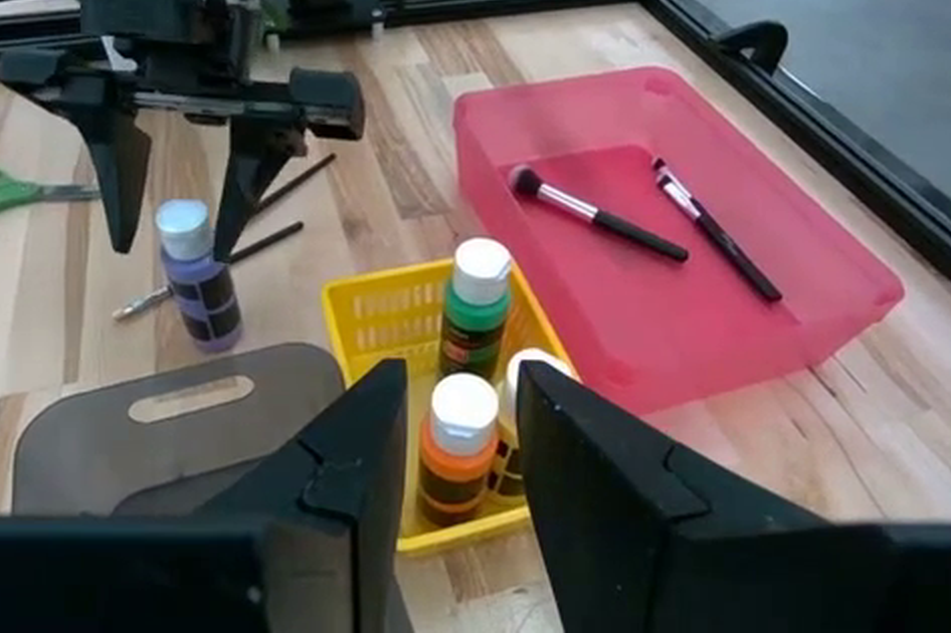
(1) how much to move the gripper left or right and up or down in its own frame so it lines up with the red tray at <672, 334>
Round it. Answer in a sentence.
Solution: Move 16 cm right and 13 cm down.
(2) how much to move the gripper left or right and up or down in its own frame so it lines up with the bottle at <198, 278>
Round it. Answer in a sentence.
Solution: It's 12 cm left and 7 cm down.
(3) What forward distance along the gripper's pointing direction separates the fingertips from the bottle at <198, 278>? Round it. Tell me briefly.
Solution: 23 cm ahead.
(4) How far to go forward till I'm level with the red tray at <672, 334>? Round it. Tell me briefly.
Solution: Something like 28 cm.
